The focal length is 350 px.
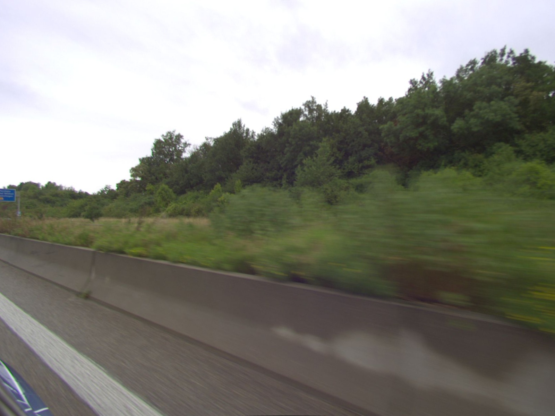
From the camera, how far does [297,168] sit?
5182cm

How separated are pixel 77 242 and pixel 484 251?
7872 mm

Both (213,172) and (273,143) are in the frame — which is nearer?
(273,143)

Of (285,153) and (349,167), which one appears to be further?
(285,153)

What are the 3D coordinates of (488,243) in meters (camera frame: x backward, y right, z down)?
(-2.11, 1.31, 0.22)

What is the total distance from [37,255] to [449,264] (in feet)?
32.1

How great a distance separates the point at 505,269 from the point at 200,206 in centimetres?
5216

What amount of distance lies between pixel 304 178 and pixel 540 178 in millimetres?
23374

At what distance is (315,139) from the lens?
51130 millimetres

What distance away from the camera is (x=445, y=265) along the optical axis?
95.1 inches

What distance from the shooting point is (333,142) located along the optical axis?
47.8m

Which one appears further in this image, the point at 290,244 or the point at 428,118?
the point at 290,244

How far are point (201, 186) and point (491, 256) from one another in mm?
70674

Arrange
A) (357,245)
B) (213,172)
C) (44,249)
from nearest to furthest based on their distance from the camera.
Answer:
(357,245), (44,249), (213,172)

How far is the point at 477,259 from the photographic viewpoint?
2.25 meters

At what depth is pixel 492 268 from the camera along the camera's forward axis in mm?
2263

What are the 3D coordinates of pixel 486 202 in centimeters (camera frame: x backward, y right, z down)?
(-2515, 1549, -41)

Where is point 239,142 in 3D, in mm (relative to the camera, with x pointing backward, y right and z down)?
(-68042, -7476, -12500)

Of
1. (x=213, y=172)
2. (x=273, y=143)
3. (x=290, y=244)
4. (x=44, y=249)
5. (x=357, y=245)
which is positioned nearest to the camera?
(x=357, y=245)

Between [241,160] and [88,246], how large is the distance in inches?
2476

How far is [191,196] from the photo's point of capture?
65.0m

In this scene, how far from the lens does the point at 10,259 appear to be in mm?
10620

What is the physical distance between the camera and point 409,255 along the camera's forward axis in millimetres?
2565
